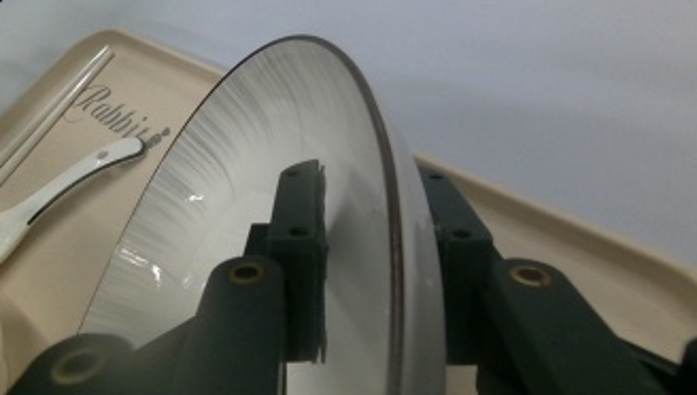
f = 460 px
**Question:** I'm wondering how far point [56, 241] is from point [464, 334]. Measure in millimeters.
**Answer:** About 225 millimetres

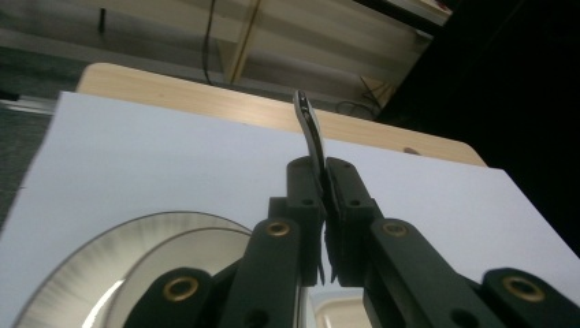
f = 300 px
**Question:** I'm wondering how far point [411, 138] is from point [400, 140]. Measure in millimeters.
**Answer:** About 39 millimetres

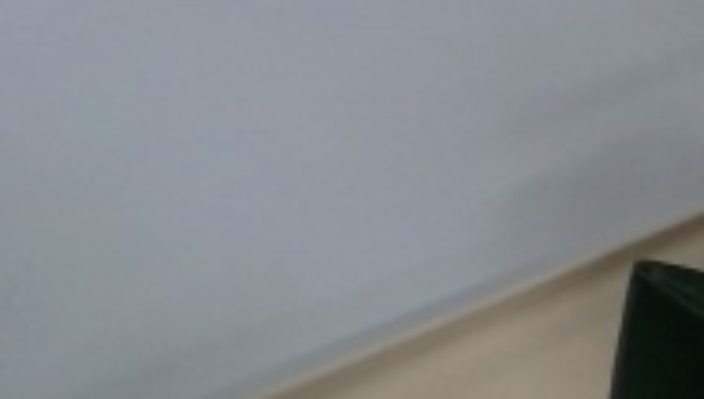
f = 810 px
**Question:** I'm wondering how far point [188, 214] is from point [601, 333]. Measure in millimeters.
**Answer:** About 139 millimetres

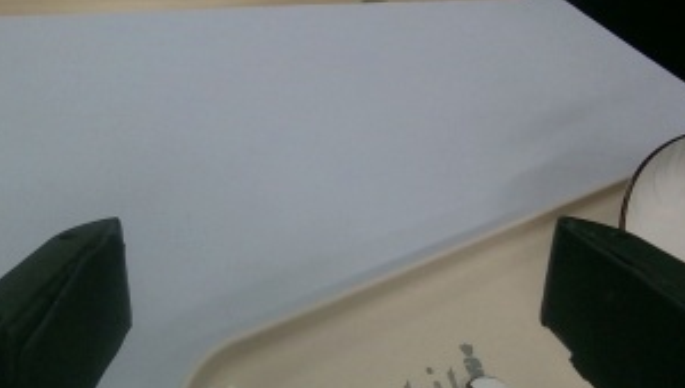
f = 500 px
**Question:** I'm wondering how far point [638, 215] is from point [412, 311]. Measure in millimeters.
**Answer:** About 136 millimetres

